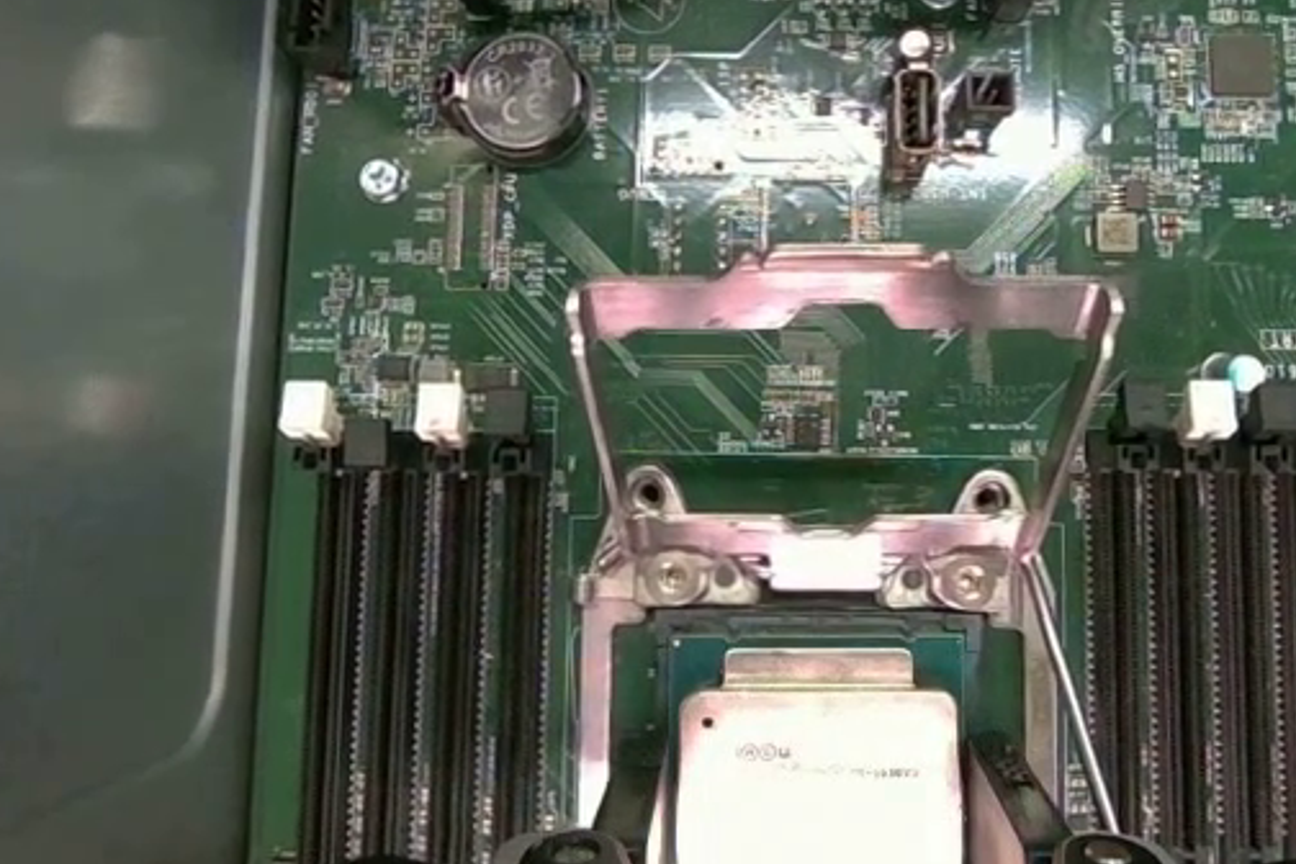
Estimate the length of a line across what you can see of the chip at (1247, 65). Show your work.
True size ≈ 1.2 cm
Edges: (1209, 65), (1276, 65)
Size in the image = 1276 − 1209 = 67 px
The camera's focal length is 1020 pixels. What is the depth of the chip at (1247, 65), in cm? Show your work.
Depth = focal length × true size / size in the image = 1020 × 1.2 / 67 = 18.3 cm
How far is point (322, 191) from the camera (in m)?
0.173
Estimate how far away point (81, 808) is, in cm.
12.8
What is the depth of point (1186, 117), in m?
0.173
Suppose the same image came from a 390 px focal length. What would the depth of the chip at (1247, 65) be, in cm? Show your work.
Depth = focal length × true size / size in the image = 390 × 1.2 / 67 = 7.0 cm
